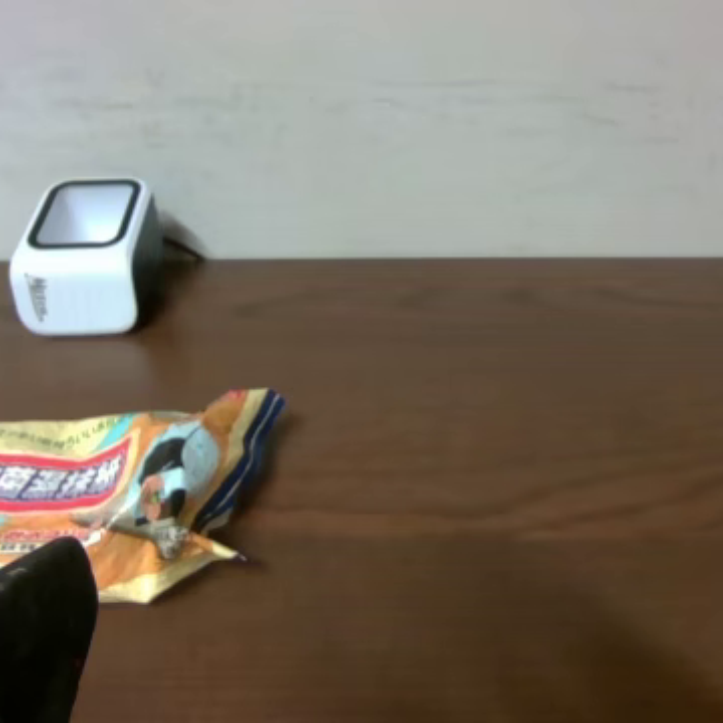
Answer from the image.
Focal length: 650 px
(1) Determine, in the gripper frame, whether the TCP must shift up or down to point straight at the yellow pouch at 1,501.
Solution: Down
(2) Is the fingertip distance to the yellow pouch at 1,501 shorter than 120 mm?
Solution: No
